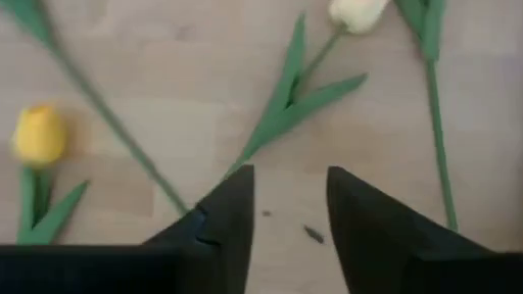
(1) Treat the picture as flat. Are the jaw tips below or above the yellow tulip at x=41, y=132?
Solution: below
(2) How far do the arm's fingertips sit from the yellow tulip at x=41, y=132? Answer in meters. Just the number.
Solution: 0.218
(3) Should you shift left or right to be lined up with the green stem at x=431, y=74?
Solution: right
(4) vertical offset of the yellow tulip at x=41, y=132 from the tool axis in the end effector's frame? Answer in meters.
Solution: down by 0.037
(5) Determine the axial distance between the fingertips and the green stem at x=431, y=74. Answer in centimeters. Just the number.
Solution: 13.9
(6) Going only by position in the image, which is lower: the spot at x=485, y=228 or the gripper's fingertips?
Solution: the spot at x=485, y=228
